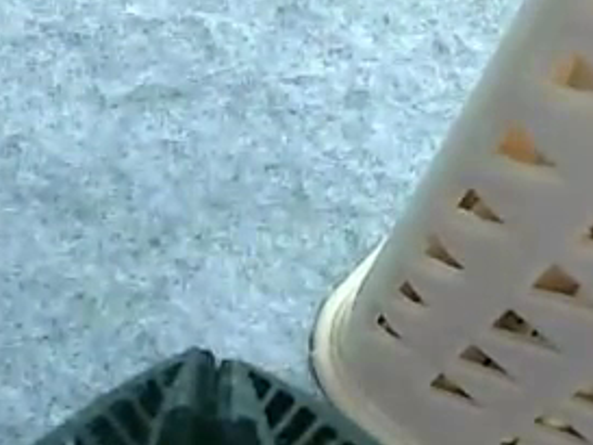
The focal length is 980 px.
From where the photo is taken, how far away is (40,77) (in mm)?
223

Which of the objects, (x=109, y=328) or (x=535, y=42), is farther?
(x=109, y=328)

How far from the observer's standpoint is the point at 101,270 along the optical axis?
205 millimetres

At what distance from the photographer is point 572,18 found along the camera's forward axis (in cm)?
10.3

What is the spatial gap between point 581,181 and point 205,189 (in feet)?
0.378

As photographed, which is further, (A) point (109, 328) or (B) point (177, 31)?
(B) point (177, 31)

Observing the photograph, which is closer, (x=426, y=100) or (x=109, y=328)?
(x=109, y=328)

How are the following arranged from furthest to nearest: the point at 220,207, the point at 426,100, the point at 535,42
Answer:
the point at 426,100 → the point at 220,207 → the point at 535,42

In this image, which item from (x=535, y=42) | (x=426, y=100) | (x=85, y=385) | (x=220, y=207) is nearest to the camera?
(x=535, y=42)

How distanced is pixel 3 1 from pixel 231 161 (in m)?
0.067

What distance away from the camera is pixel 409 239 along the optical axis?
15.6 centimetres

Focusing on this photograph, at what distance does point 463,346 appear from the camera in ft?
0.526

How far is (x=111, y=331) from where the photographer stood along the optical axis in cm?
19.9

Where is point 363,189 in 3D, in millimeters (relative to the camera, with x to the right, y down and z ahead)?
(16, -8, 228)

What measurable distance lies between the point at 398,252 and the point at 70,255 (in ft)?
0.254

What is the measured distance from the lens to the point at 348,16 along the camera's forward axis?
0.252 metres

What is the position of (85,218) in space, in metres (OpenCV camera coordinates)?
(-0.045, -0.001, 0.209)

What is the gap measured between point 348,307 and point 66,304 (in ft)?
0.189

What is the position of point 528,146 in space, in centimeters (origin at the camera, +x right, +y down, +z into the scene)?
(2.9, -0.9, 12.1)

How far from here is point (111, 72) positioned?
22.8 cm

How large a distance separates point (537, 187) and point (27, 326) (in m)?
0.113

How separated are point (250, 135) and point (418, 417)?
3.07 inches

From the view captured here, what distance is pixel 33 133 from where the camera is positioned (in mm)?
216
